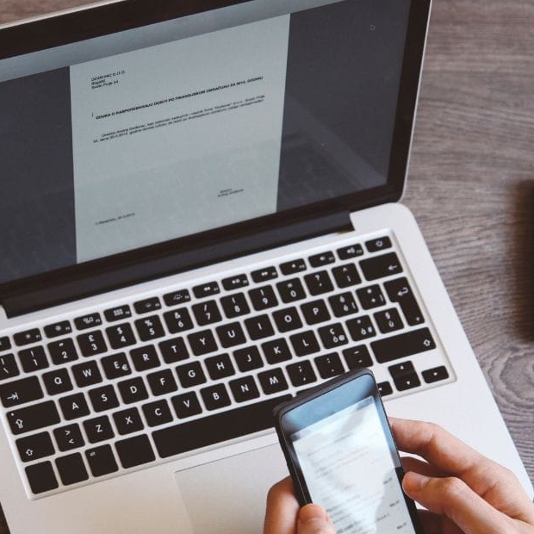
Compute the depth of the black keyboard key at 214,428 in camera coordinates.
90.2 centimetres or so.
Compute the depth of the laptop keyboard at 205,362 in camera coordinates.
91.4 centimetres or so.
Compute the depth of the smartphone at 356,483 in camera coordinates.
84.7 centimetres or so.
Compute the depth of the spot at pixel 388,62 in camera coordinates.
89.2 centimetres or so.
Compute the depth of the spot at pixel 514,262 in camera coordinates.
98.3 centimetres or so.
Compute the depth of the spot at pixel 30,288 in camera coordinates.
92.3 centimetres or so.
